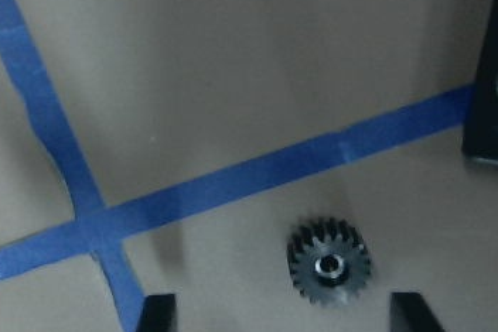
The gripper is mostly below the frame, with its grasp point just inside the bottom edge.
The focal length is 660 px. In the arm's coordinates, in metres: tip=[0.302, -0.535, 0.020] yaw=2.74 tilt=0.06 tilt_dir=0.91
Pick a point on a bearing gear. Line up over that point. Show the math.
Bearing gear: pixel (330, 264)
Going straight down, the gripper lands at: (277, 285)
Gap right in the picture ≈ 0.014 m
Gap up in the picture ≈ 0.009 m
Picture right, in the arm's axes = (cos(yaw), sin(yaw)) = (cos(2.74), sin(2.74)) = (-0.920, 0.391)
Picture up, in the arm's axes = (-sin(yaw), cos(yaw)) = (-0.391, -0.920)
Move = gap right × picture right + gap up × picture up = 0.014 × (-0.920, 0.391) + 0.009 × (-0.391, -0.920) = (-0.016, -0.003) m
New position = tip + move = (0.302, -0.535) + (-0.016, -0.003) = (0.286, -0.538) m
Length of the move = √((-0.016)² + (-0.003)²) = 0.016 m
Lined up before moving (within 0.02 m)? 0.016 < 0.02, so yes
